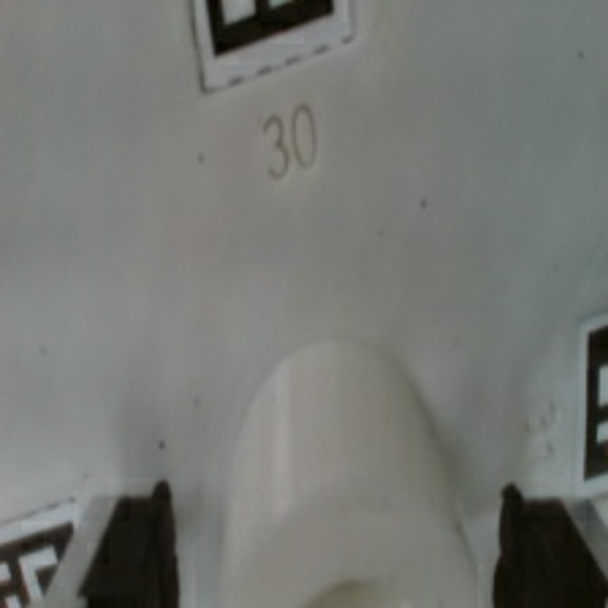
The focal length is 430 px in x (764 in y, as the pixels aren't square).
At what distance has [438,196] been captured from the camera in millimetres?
75

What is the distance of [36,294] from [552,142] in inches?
3.55

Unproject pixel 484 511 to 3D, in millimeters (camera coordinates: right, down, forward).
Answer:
(36, 25, 89)

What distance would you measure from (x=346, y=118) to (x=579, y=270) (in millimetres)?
46

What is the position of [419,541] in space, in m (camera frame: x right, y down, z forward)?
(0.016, 0.020, 0.063)

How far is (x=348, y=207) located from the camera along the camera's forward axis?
2.93 inches

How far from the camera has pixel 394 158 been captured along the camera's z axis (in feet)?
0.240

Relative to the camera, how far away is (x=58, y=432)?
0.264 ft

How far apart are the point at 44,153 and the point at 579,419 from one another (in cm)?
10.1

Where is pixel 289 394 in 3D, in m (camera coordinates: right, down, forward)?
(-0.003, 0.009, 0.071)

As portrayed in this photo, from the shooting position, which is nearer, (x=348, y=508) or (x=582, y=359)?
(x=348, y=508)

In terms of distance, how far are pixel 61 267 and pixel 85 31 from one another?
0.023m

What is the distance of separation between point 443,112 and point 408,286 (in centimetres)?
1.8

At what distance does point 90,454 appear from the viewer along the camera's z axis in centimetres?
8.2

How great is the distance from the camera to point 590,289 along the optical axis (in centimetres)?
7.9

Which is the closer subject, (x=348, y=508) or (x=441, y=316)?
(x=348, y=508)

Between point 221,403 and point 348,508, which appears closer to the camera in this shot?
point 348,508

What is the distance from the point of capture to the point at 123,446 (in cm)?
8.2

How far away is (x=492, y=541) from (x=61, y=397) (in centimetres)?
8.7

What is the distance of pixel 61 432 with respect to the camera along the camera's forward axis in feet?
0.265

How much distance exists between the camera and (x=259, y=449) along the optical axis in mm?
68
